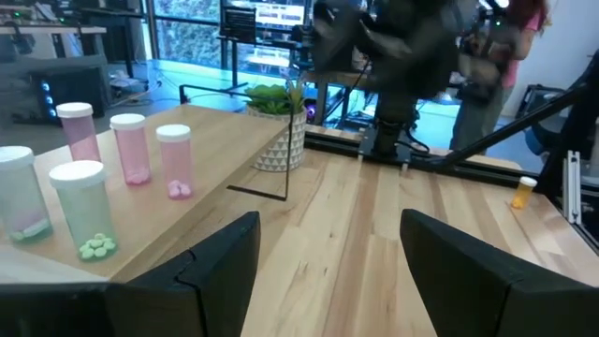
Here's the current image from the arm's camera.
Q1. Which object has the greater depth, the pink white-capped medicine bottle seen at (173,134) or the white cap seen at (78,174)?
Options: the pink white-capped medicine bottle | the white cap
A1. the pink white-capped medicine bottle

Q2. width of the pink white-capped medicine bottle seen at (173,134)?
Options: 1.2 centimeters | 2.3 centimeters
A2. 2.3 centimeters

